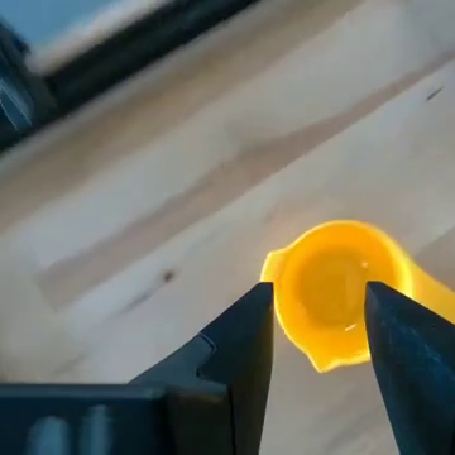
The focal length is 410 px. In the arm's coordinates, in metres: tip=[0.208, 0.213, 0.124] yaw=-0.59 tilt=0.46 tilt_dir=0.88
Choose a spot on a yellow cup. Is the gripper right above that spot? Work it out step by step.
Yellow cup: at (339, 303)
Going straight down, the gripper lands at: (296, 290)
Error right in the image ≈ 0.027 m
Error up in the image ≈ -0.008 m
Image right, in the arm's axes = (cos(yaw), sin(yaw)) = (cos(-0.59), sin(-0.59)) = (0.831, -0.556)
Image up, in the arm's axes = (-sin(yaw), cos(yaw)) = (0.556, 0.831)
Move = error right × image right + error up × image up = 0.027 × (0.831, -0.556) + (-0.008) × (0.556, 0.831) = (0.018, -0.022) m
New position = tip + move = (0.208, 0.213) + (0.018, -0.022) = (0.226, 0.191) m
Length of the move = √(0.018² + (-0.022)²) = 0.028 m
Lined up (within 0.02 m)? 0.028 ≥ 0.02, so no
